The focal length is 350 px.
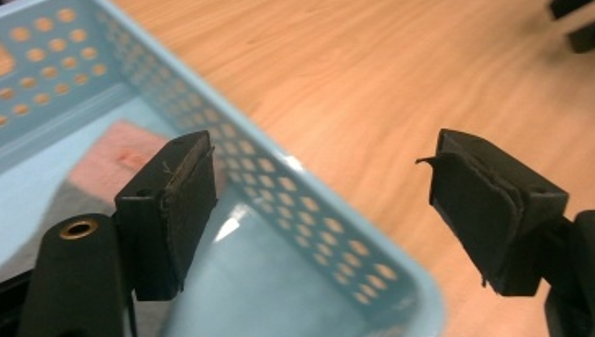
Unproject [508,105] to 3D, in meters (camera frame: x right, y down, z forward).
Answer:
(0.184, -0.056, 0.304)

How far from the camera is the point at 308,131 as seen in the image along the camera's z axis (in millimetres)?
281

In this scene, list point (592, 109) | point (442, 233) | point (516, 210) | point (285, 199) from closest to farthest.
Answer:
point (516, 210)
point (285, 199)
point (442, 233)
point (592, 109)

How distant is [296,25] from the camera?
35.2 cm

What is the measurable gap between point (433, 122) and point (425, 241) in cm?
10.6

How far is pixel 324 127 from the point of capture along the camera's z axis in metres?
0.283

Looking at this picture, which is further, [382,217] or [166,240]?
[382,217]

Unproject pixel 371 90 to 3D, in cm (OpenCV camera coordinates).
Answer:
(6.5, -6.8, 30.7)

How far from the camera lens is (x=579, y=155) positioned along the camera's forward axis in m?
0.277

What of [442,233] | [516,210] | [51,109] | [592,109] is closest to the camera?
[516,210]

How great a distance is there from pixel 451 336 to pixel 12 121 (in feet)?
1.048

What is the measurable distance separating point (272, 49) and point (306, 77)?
47 millimetres

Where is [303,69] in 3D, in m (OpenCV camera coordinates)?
(0.005, -0.090, 0.318)

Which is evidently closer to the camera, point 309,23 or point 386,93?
point 386,93

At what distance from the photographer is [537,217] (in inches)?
2.72

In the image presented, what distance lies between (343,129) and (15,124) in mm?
240

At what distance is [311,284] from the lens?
216 millimetres

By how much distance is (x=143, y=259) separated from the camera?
0.239ft

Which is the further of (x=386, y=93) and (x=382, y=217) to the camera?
(x=386, y=93)

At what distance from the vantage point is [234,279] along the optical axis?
8.52 inches

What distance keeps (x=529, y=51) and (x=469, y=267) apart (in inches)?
9.76

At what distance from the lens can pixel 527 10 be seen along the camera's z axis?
1.255 ft

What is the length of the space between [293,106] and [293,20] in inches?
4.59
